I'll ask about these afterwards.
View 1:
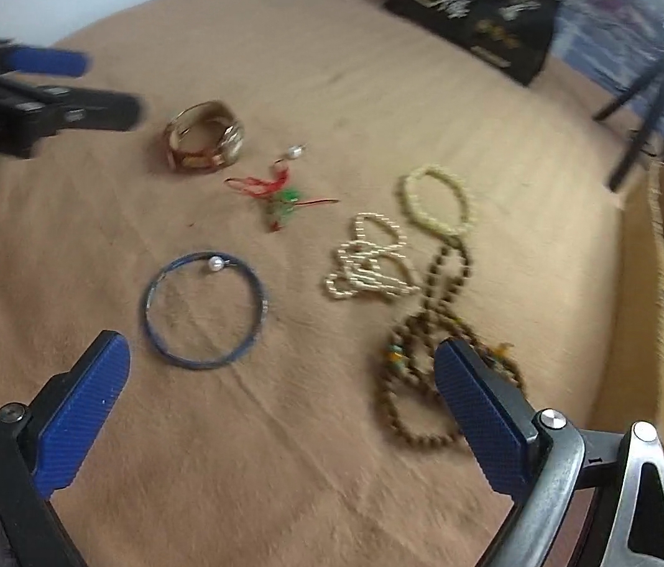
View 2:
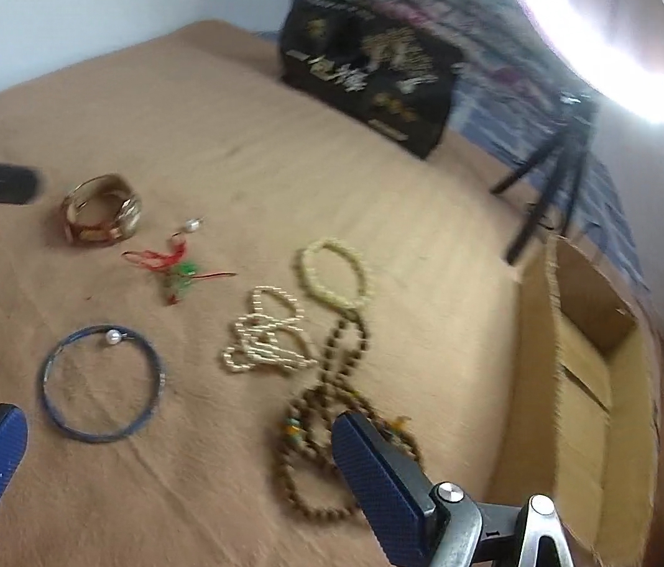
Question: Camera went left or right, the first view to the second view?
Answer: right

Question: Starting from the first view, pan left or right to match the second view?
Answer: right

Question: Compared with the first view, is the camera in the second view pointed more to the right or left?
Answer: right

